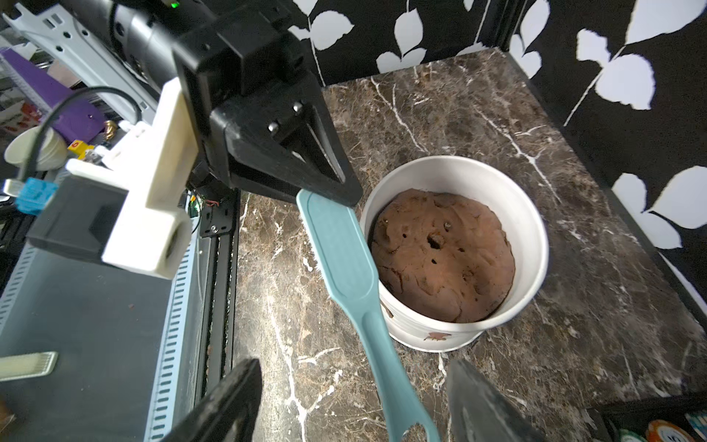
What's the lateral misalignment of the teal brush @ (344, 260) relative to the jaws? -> Left 0.4 cm
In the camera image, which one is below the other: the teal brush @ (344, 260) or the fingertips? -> The fingertips
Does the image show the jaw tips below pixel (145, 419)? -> No
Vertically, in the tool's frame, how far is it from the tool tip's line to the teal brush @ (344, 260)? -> Up 0.4 cm
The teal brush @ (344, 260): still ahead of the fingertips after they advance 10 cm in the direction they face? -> No
